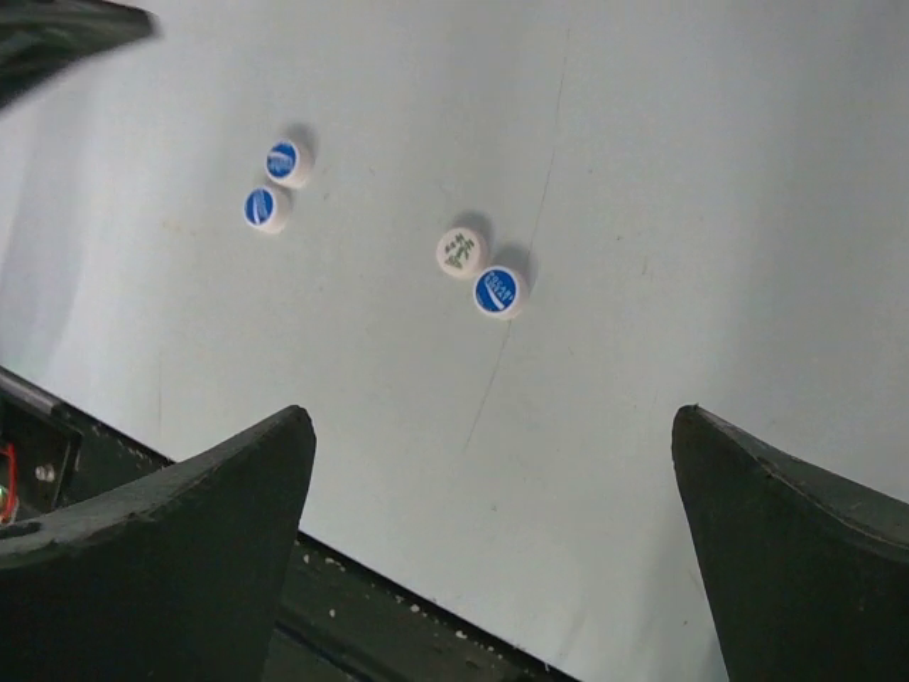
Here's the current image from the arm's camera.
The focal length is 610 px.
Input: Tell me whether the white cap at (460,255) is left or right of the end effector.
[A] right
[B] left
Output: [B]
Input: If we only count the gripper's forward direction, how far is the white cap at (460,255) from the fingertips?
[A] 102 millimeters
[B] 188 millimeters
Output: [B]
